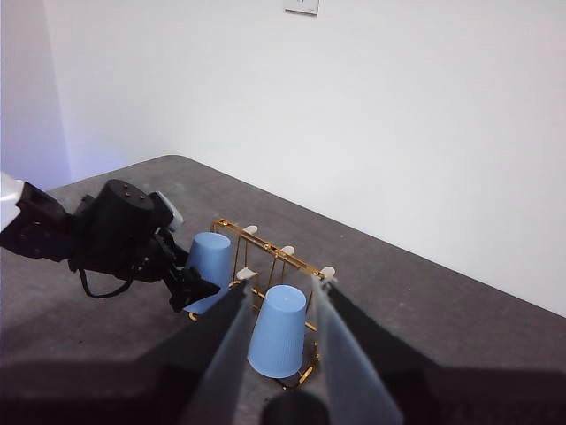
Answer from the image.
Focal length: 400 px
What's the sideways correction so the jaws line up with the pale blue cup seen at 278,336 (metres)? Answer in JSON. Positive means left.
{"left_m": 0.016}
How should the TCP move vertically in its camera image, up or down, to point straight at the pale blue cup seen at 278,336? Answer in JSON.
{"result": "down"}
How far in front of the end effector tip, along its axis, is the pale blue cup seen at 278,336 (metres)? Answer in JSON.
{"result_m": 0.331}
